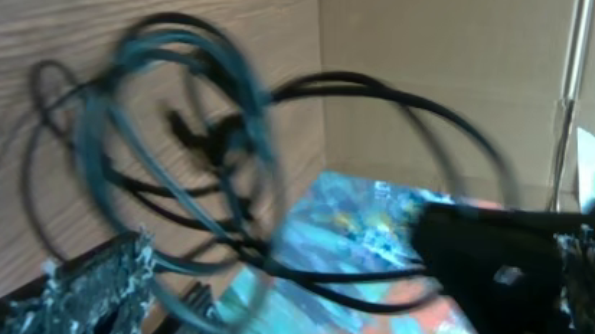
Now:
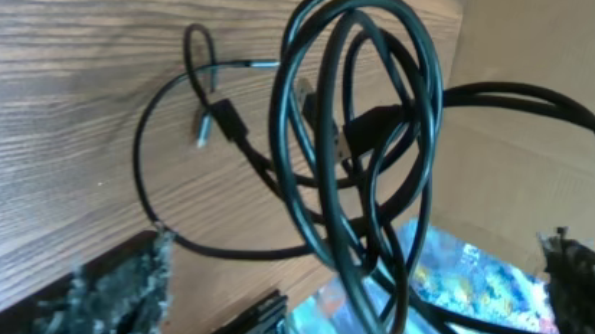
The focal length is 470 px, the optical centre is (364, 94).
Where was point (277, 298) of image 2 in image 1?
[199, 290]
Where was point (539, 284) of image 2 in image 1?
[445, 197]
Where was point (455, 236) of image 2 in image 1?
[365, 178]
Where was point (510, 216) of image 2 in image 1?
[407, 146]
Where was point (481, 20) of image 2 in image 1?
out of view
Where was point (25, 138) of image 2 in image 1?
out of view
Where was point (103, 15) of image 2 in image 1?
out of view
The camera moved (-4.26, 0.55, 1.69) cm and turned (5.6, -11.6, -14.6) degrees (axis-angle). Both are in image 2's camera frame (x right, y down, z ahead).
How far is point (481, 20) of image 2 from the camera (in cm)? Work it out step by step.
In image 1: out of view, so can't triangulate
Depth ≈ 79.4 cm
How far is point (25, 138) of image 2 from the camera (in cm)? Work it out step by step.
In image 1: out of view, so can't triangulate
Depth ≈ 29.2 cm
